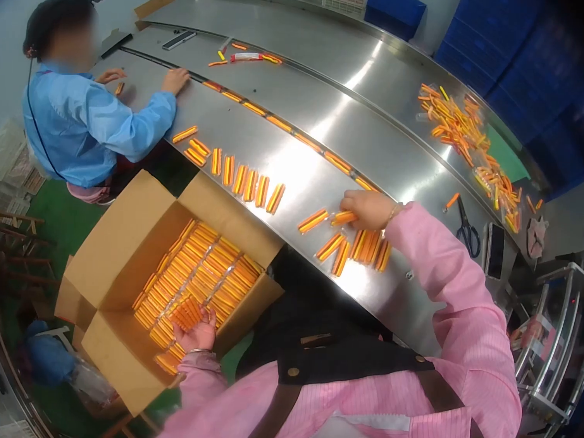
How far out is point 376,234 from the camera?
0.525m

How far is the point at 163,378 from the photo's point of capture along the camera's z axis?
1.540 feet

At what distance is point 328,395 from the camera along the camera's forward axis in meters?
0.229

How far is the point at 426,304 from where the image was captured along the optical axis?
0.504 meters

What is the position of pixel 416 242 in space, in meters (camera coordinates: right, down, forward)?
(0.219, 0.037, 0.376)

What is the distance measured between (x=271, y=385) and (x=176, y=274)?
0.577 metres

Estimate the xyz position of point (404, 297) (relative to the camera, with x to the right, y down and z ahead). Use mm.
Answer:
(280, 187, 514)

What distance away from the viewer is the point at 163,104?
57.7cm

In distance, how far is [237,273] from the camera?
69.1 cm

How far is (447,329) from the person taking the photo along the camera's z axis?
0.965 ft

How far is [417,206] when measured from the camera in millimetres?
388

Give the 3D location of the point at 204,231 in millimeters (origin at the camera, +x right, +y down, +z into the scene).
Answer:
(-284, 39, 739)

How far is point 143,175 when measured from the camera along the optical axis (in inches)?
22.79
